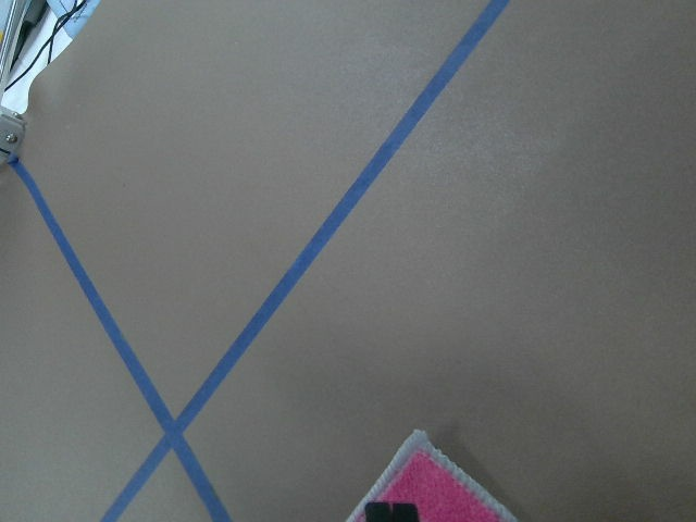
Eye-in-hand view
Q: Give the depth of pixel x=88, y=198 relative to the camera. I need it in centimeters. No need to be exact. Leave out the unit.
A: 41
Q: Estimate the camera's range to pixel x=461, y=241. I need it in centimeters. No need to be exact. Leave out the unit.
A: 24
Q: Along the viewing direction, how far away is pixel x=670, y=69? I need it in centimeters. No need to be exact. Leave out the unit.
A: 21
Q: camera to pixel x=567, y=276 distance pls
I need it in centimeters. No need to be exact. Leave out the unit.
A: 21
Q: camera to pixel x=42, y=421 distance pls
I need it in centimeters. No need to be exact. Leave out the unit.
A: 37
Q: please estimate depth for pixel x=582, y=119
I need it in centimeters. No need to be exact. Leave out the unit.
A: 23
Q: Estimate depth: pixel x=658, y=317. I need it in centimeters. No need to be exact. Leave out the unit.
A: 19
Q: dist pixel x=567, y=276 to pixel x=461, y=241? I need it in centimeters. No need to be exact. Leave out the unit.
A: 5
